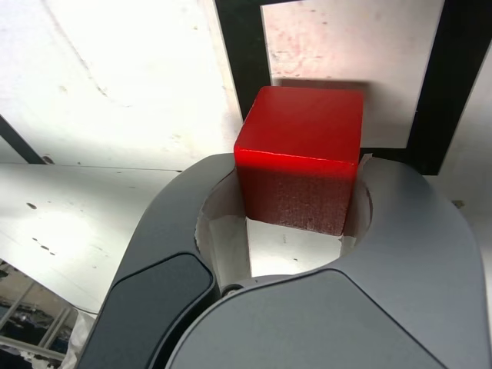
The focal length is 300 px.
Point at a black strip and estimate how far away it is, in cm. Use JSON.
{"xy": [463, 34], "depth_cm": 10.4}
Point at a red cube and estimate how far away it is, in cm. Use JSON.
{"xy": [297, 145], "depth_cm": 9.7}
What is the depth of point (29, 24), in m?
0.143
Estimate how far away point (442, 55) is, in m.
0.110
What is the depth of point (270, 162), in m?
0.099
